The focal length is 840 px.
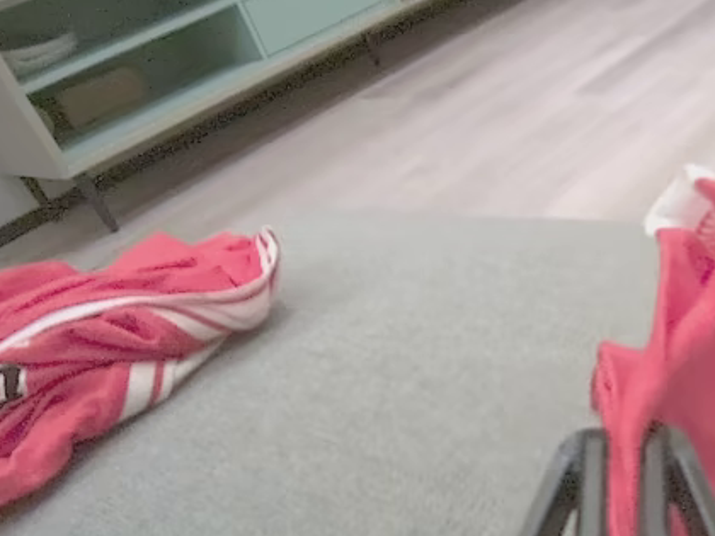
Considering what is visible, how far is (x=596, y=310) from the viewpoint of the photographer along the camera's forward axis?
338 millimetres

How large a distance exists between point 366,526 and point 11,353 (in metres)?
0.202

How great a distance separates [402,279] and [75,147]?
1774 millimetres

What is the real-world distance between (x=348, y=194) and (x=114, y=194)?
0.801 m

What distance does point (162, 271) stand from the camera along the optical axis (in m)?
0.453

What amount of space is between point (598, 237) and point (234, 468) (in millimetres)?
205

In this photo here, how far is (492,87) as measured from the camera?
2.054m

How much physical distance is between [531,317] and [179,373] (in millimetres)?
167

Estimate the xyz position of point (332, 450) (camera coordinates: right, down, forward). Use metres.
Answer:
(-0.009, 0.067, 0.320)

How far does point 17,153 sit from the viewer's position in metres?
2.121

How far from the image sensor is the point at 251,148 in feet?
7.567

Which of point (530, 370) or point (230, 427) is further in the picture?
point (230, 427)

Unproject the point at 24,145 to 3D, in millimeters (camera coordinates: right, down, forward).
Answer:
(-661, -241, 2053)

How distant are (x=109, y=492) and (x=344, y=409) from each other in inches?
3.88

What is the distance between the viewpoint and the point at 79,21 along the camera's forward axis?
2.234 meters

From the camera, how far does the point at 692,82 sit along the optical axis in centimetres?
162.0

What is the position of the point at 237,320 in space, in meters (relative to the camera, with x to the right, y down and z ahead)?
(-0.055, 0.026, 0.435)

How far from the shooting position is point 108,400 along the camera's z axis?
40.3cm

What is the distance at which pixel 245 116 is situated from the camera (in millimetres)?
2615
